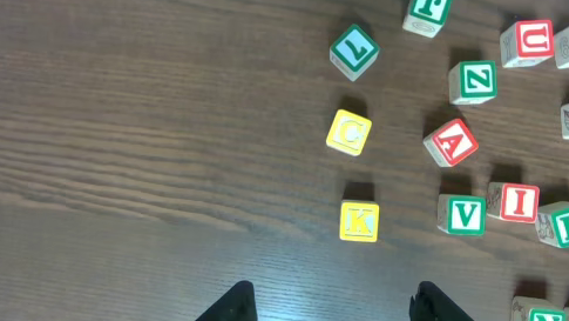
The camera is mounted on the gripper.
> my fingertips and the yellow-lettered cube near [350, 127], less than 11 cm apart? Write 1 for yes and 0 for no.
0
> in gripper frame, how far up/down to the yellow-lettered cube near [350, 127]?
3.3 cm down
